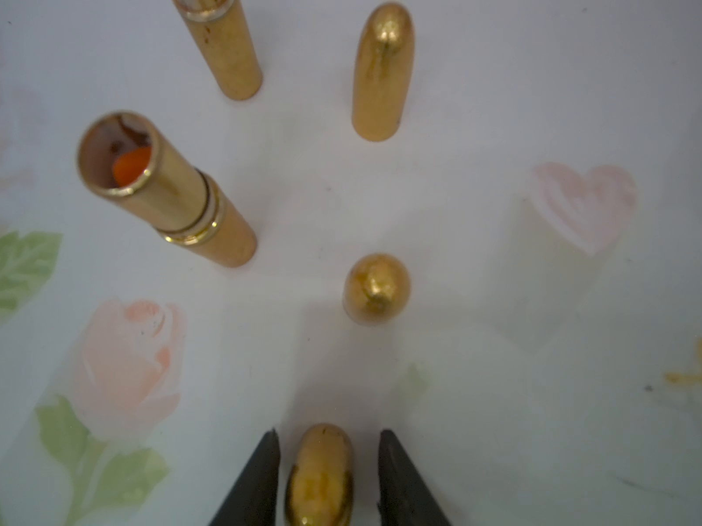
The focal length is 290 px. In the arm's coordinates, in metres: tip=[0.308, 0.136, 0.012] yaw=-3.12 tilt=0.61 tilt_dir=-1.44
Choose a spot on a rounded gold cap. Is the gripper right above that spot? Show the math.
Rounded gold cap: pixel (320, 473)
Going straight down, the gripper lands at: (329, 443)
Error right in the picture ≈ -0.001 m
Error up in the picture ≈ 0.000 m
Picture right, in the arm's axes = (cos(yaw), sin(yaw)) = (cos(-3.12), sin(-3.12)) = (-1.000, -0.022)
Picture up, in the arm's axes = (-sin(yaw), cos(yaw)) = (0.022, -1.000)
Move = error right · picture right + error up · picture up = -0.001 · (-1.000, -0.022) + 0.000 · (0.022, -1.000) = (0.001, 0.000) m
Goal = tip + move = (0.308, 0.136) + (0.001, 0.000) = (0.309, 0.136) m
Length of the move = √(0.001² + 0.000²) = 0.001 m
Lined up (within 0.02 m)? 0.001 < 0.02, so yes
